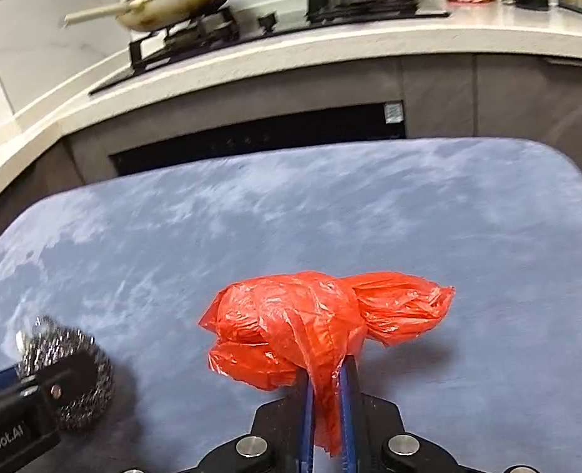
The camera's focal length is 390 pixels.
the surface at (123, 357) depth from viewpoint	22 centimetres
